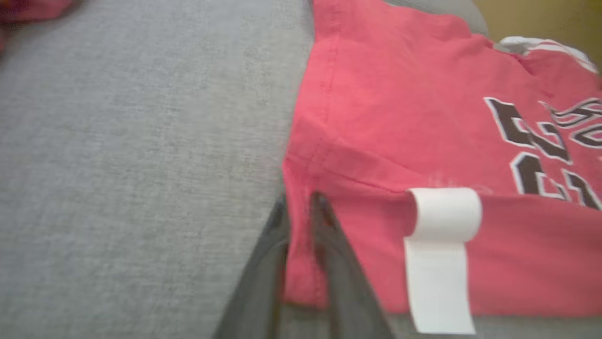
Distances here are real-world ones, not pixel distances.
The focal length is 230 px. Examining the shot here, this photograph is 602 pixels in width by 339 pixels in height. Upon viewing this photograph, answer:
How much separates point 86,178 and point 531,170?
232 mm

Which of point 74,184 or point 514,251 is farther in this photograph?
point 514,251

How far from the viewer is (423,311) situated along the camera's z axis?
8.8cm

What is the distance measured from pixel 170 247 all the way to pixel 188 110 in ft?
0.204

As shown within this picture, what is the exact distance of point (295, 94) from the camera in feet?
0.418

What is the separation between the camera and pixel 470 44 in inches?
7.96

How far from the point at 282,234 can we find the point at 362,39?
0.140 m

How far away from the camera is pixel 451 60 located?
0.186m

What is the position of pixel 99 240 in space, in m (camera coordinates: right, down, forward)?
(-0.068, 0.021, 0.075)

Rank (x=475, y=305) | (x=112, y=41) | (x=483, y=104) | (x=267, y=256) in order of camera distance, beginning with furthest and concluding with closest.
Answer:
(x=483, y=104) > (x=112, y=41) > (x=475, y=305) > (x=267, y=256)

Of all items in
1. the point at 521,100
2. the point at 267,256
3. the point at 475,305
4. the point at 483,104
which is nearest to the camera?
the point at 267,256

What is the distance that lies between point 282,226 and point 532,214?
0.119 m

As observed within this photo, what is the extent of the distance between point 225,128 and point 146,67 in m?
0.054

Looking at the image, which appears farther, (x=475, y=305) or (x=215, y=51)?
(x=215, y=51)

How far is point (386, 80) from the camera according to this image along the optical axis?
0.139m

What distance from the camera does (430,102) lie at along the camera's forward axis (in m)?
0.141

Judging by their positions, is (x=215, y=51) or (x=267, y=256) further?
(x=215, y=51)

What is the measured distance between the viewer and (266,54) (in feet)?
0.455

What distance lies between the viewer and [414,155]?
0.392ft

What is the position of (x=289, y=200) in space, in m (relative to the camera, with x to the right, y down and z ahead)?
(-0.005, 0.008, 0.093)

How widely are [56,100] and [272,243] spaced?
0.112 metres

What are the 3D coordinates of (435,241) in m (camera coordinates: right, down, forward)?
(0.056, 0.026, 0.095)

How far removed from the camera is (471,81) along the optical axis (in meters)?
0.178
